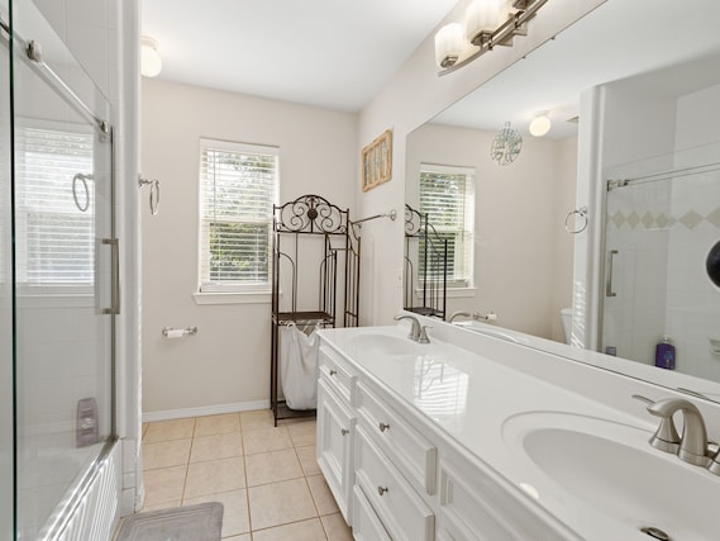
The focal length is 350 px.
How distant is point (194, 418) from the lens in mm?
2636

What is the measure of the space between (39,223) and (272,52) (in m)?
1.63

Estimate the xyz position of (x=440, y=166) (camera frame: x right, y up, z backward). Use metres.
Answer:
(0.42, 0.54, -1.87)

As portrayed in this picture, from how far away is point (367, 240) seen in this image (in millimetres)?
2831

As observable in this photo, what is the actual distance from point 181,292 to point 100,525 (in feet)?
4.96

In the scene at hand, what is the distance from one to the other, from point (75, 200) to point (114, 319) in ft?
1.94

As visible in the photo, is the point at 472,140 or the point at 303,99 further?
the point at 303,99

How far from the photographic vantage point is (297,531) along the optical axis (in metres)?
1.59

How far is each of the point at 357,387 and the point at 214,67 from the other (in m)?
2.26

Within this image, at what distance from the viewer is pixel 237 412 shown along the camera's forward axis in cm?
277

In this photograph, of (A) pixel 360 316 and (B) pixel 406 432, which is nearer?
(B) pixel 406 432

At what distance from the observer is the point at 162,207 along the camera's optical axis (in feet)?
8.26

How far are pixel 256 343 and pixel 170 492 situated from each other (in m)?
1.17

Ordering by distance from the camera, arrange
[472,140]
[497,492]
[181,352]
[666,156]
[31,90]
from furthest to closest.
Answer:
1. [181,352]
2. [472,140]
3. [31,90]
4. [666,156]
5. [497,492]

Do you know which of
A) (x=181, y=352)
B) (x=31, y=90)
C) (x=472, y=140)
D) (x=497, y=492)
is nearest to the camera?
(x=497, y=492)

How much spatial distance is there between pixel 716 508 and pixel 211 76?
3025 millimetres

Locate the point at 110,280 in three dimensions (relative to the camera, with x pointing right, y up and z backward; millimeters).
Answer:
(-1187, -48, -1620)

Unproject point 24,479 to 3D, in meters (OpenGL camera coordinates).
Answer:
(-1.09, -0.68, -1.10)

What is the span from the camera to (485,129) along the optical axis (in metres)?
1.61

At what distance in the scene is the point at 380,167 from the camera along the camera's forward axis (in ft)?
8.32

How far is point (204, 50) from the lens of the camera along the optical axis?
213 cm

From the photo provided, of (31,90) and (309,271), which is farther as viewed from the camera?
(309,271)

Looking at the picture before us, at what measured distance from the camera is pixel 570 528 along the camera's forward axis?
0.56 meters
